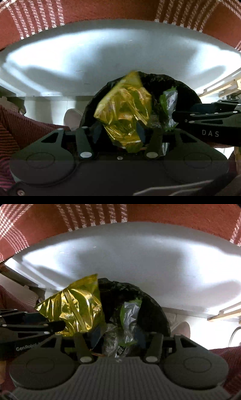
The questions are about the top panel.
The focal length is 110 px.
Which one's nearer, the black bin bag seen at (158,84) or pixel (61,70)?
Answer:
the black bin bag seen at (158,84)
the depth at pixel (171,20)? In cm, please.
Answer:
11.9 cm
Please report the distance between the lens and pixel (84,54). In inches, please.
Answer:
10.6 in
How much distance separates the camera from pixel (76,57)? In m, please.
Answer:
0.273 m
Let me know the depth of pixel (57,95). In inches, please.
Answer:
21.3 in
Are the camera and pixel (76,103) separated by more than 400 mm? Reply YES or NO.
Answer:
YES
